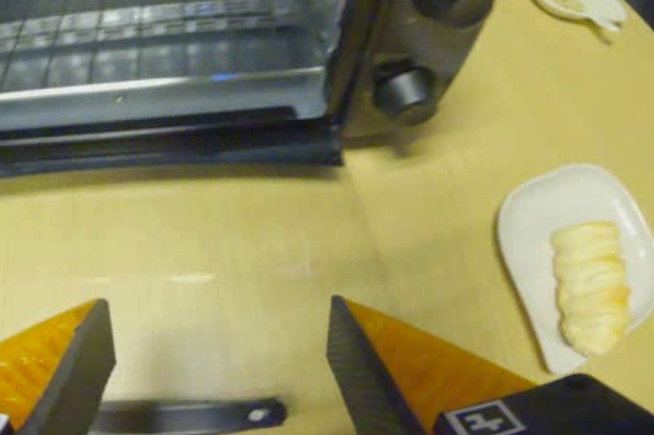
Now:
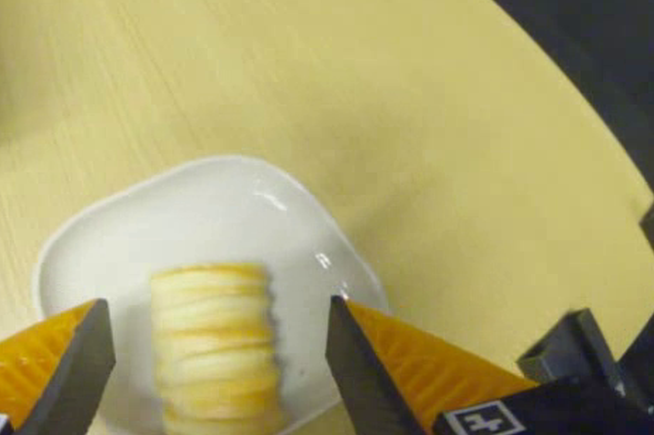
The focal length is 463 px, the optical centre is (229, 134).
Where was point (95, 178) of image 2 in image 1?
[514, 169]
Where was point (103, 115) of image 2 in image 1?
[511, 127]
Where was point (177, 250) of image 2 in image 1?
[565, 222]
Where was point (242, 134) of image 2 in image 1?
[587, 156]
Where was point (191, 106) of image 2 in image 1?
[558, 132]
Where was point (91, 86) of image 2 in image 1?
[499, 106]
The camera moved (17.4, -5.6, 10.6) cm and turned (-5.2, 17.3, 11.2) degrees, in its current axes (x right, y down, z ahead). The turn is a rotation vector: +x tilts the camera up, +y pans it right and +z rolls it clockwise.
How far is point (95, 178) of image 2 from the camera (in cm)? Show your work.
Same point in image 1: (514, 169)
Lens distortion: too large to triangulate
Depth by eye ≈ 22.2 cm
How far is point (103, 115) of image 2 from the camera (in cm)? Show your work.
Same point in image 1: (511, 127)
Lens distortion: too large to triangulate
Depth by eye ≈ 24.3 cm
